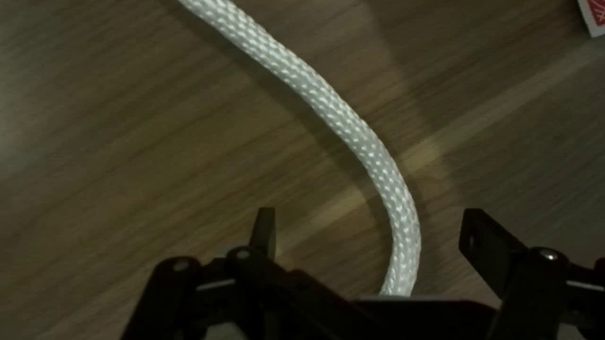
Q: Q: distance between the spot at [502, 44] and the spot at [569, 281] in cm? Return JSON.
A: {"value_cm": 12.8}
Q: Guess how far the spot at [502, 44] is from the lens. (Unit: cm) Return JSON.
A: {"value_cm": 18.0}
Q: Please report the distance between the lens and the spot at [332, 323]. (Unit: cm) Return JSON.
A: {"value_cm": 7.7}
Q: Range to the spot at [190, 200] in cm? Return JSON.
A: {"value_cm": 16.4}
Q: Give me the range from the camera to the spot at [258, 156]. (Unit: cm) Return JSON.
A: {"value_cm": 16.7}
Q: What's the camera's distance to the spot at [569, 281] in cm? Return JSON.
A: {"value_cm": 10.3}
